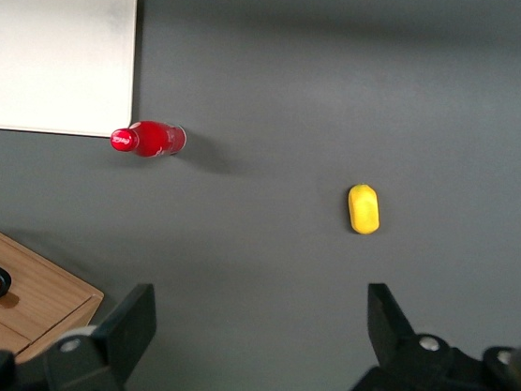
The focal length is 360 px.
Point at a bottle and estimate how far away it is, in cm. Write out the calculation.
Position in the image: (149, 138)
Endpoints: (148, 121), (148, 156)
Apparent span = 156 − 121 = 35 px
Actual span ≈ 4.8 cm
Distance = focal length × actual span / apparent span = 360 × 4.8 / 35 = 49.4 cm
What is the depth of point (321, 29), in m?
0.60
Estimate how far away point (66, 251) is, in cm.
62.8
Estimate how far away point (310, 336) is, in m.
0.64
